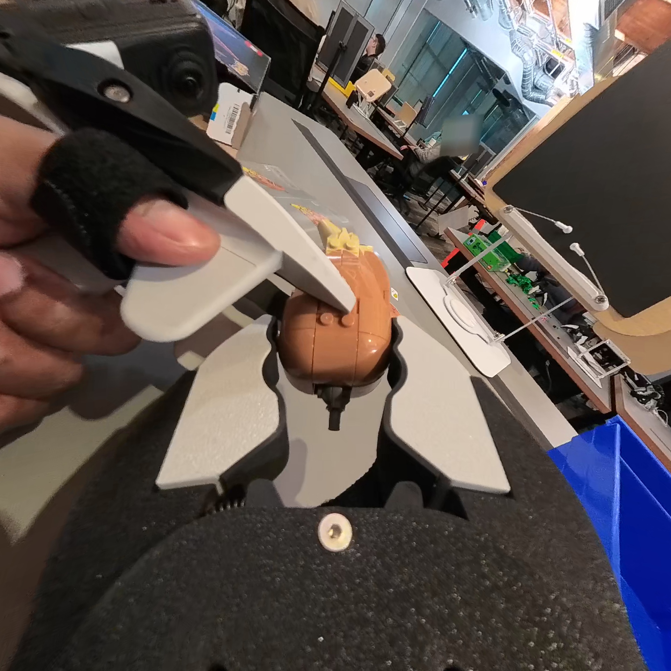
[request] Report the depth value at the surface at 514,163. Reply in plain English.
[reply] Relative to the camera, the surface at 514,163 sits at a depth of 18.6 in.
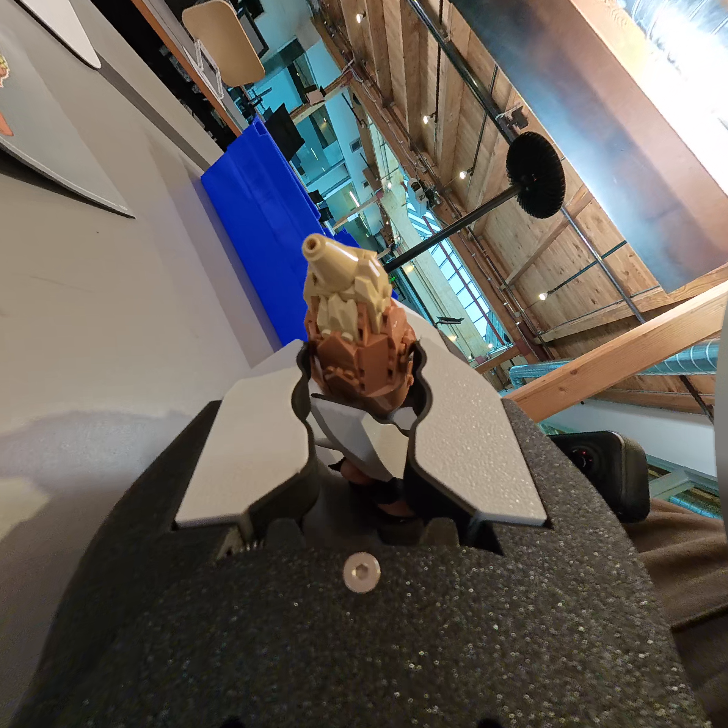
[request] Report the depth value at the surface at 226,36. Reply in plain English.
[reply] Relative to the camera, the surface at 226,36 sits at a depth of 55.1 in.
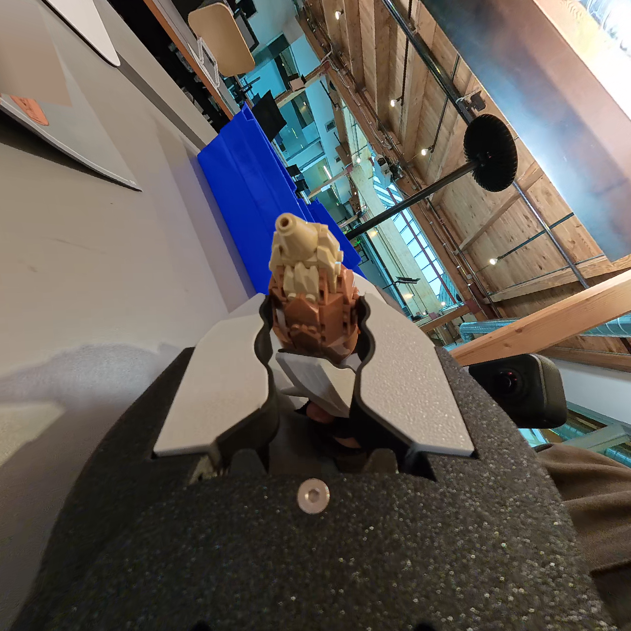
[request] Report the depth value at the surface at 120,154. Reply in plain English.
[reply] Relative to the camera, the surface at 120,154 sits at a depth of 8.7 in.
